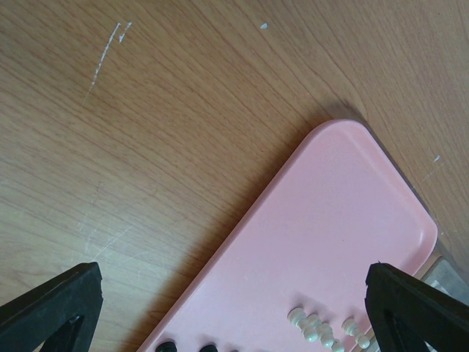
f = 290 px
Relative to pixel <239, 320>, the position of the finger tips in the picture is higher.
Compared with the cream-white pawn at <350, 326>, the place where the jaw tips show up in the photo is higher.
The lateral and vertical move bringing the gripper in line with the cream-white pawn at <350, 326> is 0.121 meters to the right and 0.191 meters down.
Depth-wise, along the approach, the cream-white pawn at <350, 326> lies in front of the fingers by 0.130 meters.
